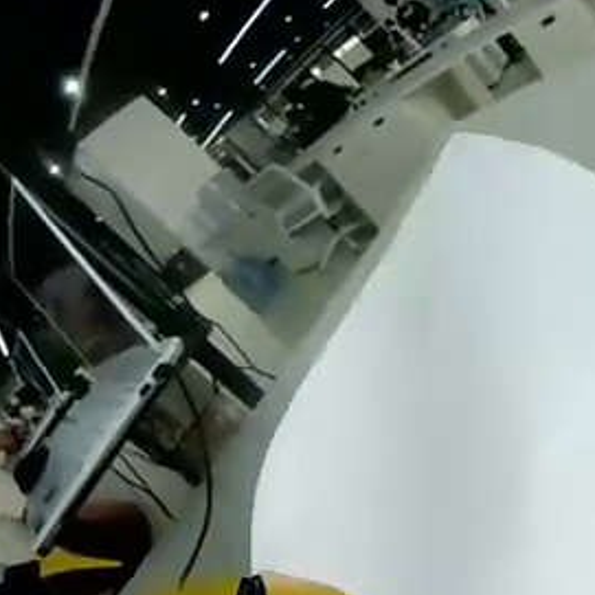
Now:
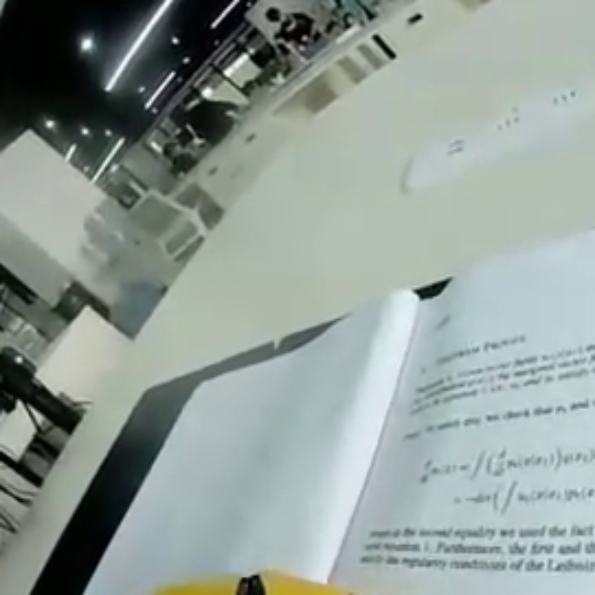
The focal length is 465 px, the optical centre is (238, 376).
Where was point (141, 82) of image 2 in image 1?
[253, 57]
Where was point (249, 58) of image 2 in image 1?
[360, 41]
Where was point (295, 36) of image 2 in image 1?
[411, 23]
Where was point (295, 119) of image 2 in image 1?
[422, 107]
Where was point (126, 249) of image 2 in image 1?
[239, 220]
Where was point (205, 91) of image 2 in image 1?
[314, 70]
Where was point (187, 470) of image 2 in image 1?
[521, 443]
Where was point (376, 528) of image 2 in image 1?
out of view
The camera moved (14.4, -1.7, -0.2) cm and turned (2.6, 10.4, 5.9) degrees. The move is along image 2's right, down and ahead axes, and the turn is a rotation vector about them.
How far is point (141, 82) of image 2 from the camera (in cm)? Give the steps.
Same point in image 1: (253, 57)
Lens distortion: too large to triangulate
Estimated depth ≈ 438.9 cm
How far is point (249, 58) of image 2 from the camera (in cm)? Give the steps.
Same point in image 1: (360, 41)
Lens distortion: too large to triangulate
Estimated depth ≈ 425.0 cm
